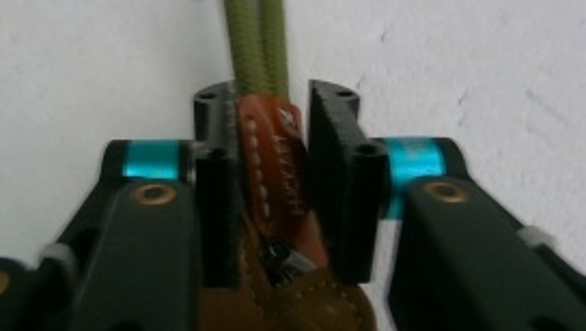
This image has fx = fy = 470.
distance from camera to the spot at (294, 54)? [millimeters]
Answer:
132 mm
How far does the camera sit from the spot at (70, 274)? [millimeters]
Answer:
64 mm
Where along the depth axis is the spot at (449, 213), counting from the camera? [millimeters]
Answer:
72 mm
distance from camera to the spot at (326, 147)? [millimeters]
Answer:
91 mm
